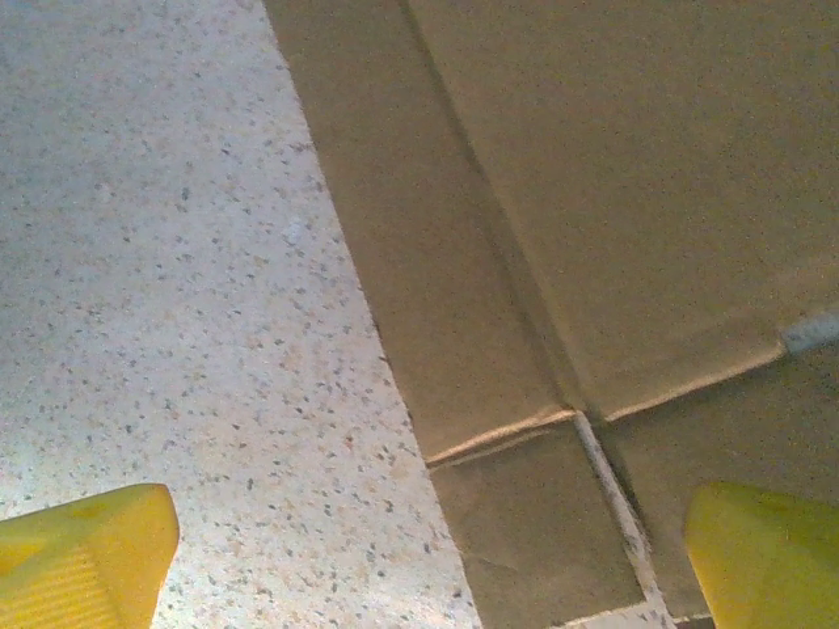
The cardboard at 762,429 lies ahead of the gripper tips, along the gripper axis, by 3 cm.
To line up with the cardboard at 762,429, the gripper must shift right.
